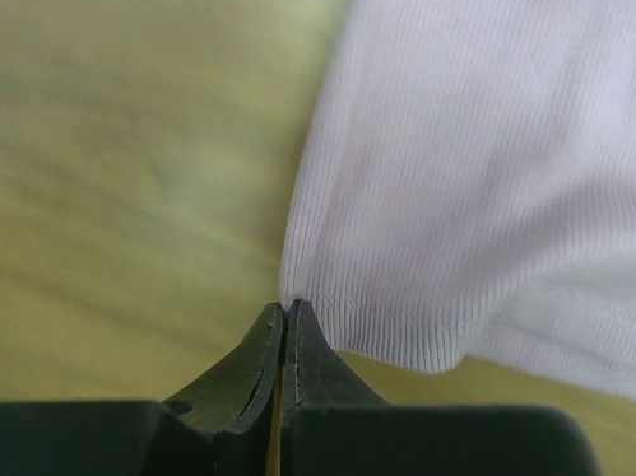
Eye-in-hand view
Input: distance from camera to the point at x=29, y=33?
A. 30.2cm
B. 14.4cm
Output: B. 14.4cm
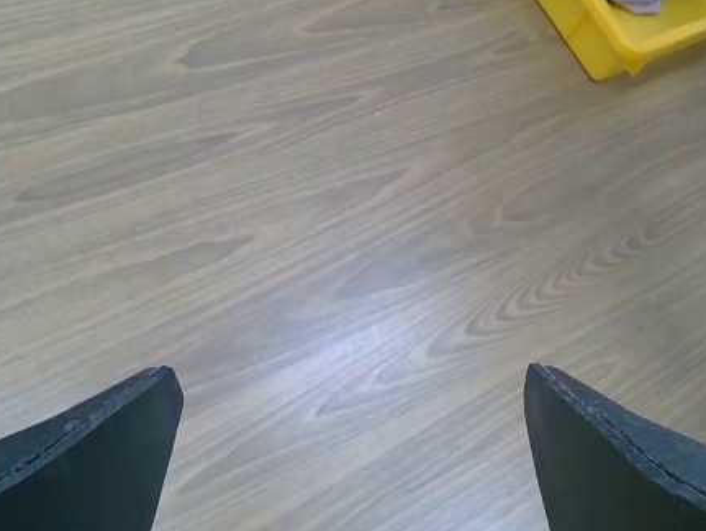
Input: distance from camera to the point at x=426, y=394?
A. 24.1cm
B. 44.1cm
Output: B. 44.1cm
